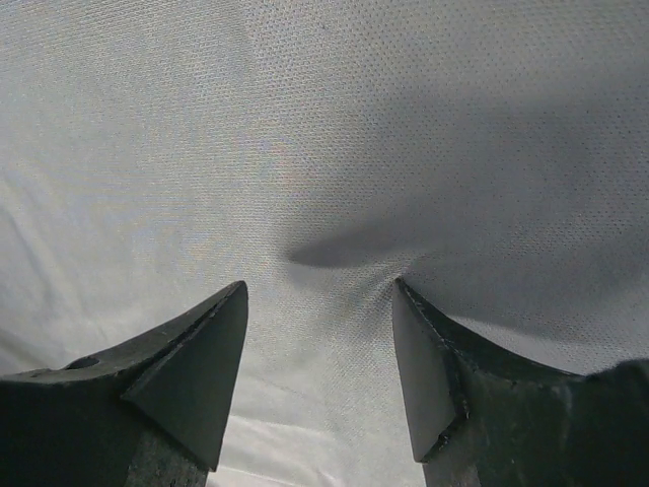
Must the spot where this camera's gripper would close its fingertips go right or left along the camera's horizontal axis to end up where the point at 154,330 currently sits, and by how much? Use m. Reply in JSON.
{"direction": "left", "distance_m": 0.038}

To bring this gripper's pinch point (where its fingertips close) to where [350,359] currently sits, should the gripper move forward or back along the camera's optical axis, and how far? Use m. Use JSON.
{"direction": "forward", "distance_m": 0.031}

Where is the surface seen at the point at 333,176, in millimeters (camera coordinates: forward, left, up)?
(135, 0, 22)

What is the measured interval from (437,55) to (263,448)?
0.248 m

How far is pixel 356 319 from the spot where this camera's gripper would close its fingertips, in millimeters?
26

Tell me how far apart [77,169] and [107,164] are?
0.068 ft

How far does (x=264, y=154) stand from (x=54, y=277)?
179 millimetres

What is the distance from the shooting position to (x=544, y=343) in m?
0.140

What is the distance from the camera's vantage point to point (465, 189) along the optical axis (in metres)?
0.121

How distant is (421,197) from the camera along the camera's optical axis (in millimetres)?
128

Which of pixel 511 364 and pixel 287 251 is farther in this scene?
pixel 287 251

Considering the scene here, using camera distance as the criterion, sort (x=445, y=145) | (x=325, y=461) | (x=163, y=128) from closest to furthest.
(x=445, y=145) → (x=163, y=128) → (x=325, y=461)

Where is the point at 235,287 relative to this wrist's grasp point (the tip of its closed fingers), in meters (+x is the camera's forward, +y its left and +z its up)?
(-0.014, 0.028, 0.003)

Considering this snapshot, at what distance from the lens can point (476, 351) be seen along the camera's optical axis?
0.272 ft

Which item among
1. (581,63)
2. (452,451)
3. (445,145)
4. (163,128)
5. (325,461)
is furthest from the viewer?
(325,461)

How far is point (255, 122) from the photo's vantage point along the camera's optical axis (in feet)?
0.441

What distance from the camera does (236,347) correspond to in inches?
5.17

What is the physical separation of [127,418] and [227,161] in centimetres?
10.1

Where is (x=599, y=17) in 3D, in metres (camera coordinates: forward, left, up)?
(0.090, -0.061, 0.051)

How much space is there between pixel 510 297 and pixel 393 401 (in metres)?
0.081

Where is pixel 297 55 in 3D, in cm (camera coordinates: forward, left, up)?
(11.8, 1.0, 5.5)

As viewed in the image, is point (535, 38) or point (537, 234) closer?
point (535, 38)

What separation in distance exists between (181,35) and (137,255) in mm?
111

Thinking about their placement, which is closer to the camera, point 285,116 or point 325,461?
point 285,116

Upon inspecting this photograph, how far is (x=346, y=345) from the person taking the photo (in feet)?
0.579

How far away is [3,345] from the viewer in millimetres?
321

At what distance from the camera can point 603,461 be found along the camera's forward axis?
37mm
